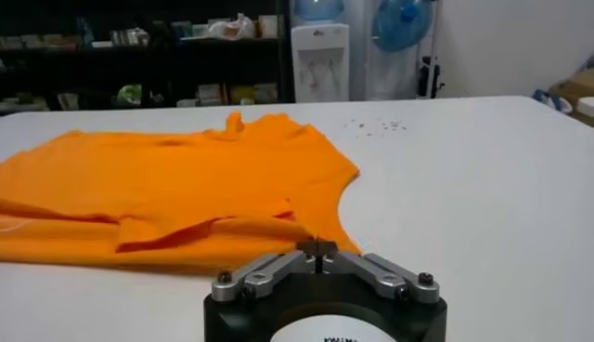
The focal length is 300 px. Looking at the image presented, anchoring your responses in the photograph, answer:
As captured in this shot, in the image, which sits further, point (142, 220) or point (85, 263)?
point (142, 220)

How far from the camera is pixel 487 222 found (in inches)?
11.15

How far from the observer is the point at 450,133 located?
1.543ft

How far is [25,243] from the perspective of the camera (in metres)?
0.296

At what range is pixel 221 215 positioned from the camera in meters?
0.304

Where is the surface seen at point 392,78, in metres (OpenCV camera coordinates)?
(0.592, -0.603, 1.956)

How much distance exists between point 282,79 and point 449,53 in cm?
104.8

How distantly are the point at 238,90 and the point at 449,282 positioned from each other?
191.7 centimetres

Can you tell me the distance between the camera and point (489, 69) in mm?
1875

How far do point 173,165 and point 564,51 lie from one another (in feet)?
7.621

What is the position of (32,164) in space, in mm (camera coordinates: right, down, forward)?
(-407, -11, 458)

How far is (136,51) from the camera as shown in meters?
1.915

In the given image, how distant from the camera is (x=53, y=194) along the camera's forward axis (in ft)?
1.242

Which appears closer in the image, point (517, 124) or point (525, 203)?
point (525, 203)

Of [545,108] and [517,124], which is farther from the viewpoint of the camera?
[545,108]

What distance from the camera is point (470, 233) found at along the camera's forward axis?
27.1cm

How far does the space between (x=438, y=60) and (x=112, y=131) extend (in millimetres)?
1887

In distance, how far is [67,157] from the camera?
47.3 cm

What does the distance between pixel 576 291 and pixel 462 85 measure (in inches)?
79.66

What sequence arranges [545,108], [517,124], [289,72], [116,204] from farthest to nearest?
1. [289,72]
2. [545,108]
3. [517,124]
4. [116,204]

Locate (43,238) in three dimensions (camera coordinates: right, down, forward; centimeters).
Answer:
(-25.9, 6.6, 30.3)

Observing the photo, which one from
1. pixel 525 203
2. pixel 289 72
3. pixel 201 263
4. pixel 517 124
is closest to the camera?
pixel 201 263

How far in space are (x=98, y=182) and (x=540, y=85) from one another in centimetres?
238.1
